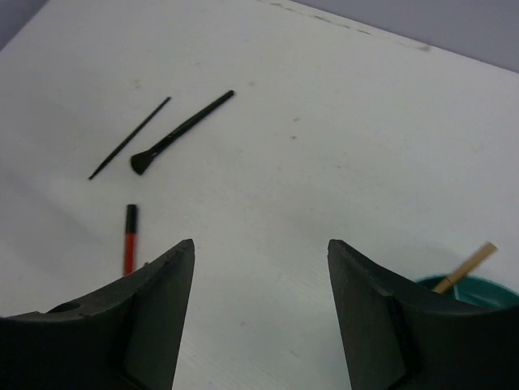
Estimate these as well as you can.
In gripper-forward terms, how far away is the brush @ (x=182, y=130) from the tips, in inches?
around 11.0 in

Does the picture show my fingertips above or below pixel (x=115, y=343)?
above

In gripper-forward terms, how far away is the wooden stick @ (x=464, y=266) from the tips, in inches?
around 1.3 in

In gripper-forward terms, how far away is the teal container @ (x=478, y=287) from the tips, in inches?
around 1.2 in

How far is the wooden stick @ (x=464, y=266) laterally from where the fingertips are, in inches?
right 5.9 in

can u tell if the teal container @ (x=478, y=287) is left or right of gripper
right

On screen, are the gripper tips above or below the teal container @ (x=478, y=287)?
above

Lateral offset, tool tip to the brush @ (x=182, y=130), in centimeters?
left 10.7 cm

